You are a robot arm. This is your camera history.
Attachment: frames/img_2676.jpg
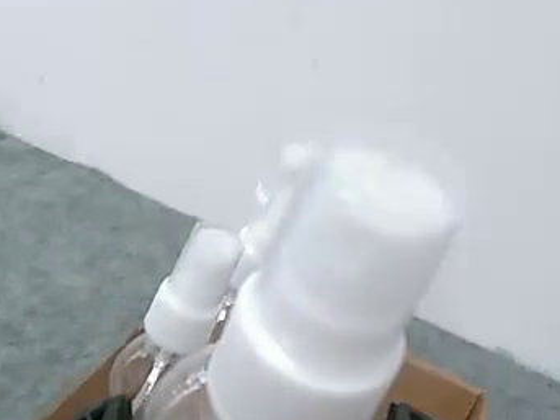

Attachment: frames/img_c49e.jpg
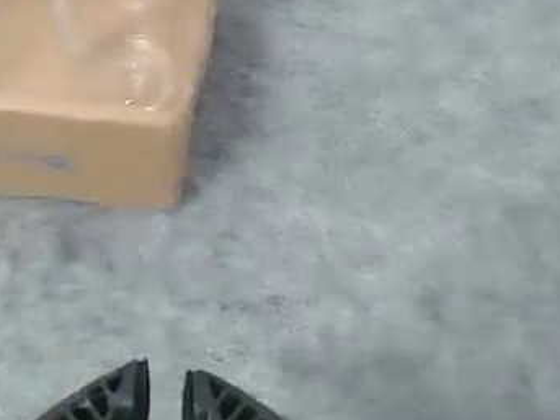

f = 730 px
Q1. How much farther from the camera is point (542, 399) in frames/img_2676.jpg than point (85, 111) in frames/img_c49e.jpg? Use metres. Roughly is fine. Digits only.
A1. 0.24

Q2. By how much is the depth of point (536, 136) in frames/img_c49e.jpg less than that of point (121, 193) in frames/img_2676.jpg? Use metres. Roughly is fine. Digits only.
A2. 0.26

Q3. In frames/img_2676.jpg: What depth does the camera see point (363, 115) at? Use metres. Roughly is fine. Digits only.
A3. 0.46

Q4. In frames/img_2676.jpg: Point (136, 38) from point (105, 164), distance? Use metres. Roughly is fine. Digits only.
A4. 0.10

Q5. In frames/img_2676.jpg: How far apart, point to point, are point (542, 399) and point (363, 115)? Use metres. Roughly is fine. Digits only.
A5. 0.20

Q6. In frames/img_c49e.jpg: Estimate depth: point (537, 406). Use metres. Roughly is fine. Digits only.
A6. 0.23

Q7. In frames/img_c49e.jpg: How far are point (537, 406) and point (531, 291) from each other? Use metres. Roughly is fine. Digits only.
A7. 0.04

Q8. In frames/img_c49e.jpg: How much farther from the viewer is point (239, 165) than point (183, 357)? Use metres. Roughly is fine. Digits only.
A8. 0.04

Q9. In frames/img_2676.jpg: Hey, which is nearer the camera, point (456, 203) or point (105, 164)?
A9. point (456, 203)

